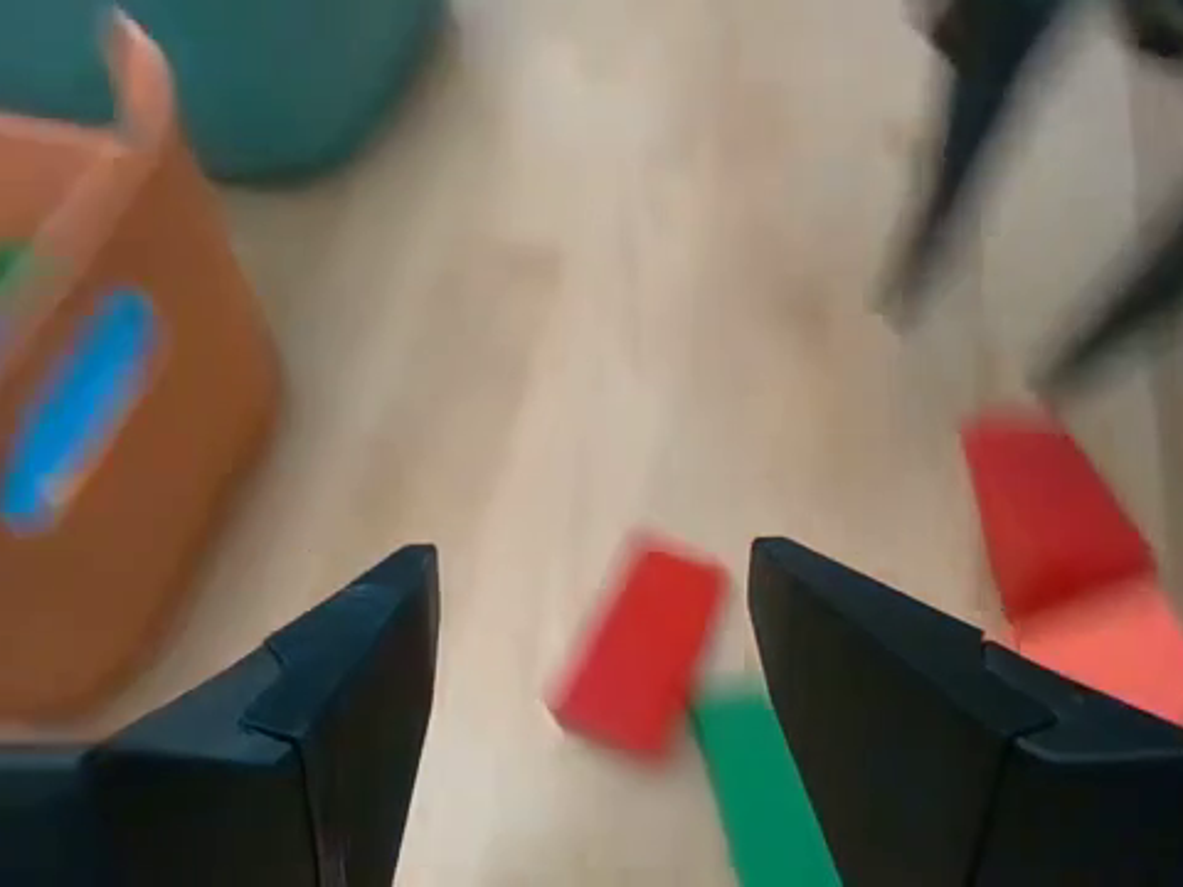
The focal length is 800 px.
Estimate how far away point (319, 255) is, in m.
0.312
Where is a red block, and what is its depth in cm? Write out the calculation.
Position in the image: (619, 703)
Edge pixels: (592, 629), (697, 666)
Size in pixels = √((697 - 592)² + (666 - 629)²) = 111 px
Physical size ≈ 2.9 cm
Distance = focal length · physical size / size in pixels = 800 · 2.9 / 111 = 20.9 cm
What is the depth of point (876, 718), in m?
0.075
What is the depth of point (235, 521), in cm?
26.2
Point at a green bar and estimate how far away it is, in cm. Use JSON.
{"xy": [762, 801], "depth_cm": 19.0}
